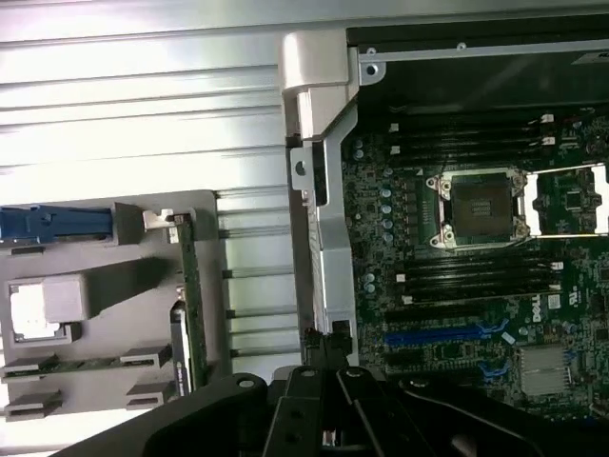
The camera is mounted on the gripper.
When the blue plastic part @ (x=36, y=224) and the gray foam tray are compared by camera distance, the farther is the gray foam tray.
